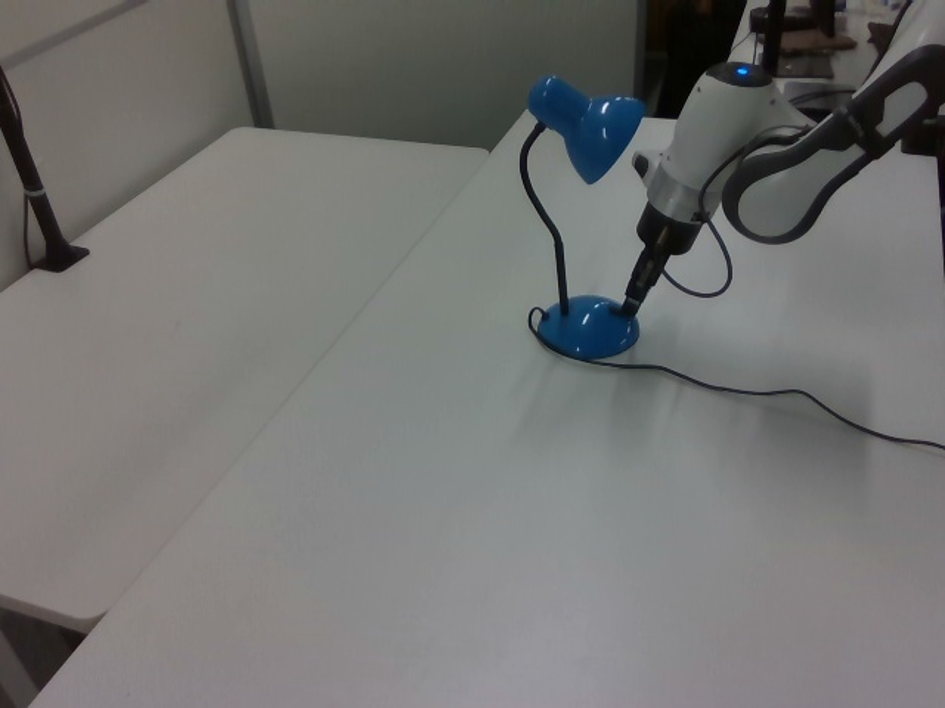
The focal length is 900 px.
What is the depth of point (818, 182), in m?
0.91
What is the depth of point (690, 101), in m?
1.01
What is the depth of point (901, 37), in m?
0.86
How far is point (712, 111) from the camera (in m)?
0.99
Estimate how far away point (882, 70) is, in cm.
86.4
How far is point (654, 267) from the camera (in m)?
1.13
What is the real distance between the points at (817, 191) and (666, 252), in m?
0.23
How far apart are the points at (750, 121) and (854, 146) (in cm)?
13.5
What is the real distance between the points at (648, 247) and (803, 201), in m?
0.23
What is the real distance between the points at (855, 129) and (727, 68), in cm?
17.5
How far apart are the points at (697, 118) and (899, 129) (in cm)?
21.4
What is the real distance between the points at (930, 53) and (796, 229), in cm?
20.2
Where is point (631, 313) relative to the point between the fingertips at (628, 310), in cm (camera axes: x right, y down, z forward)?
0.1, 0.5, -1.6
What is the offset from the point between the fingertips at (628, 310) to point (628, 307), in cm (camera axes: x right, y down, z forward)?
-0.3, -0.3, -1.8
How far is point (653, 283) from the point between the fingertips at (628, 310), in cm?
7.2
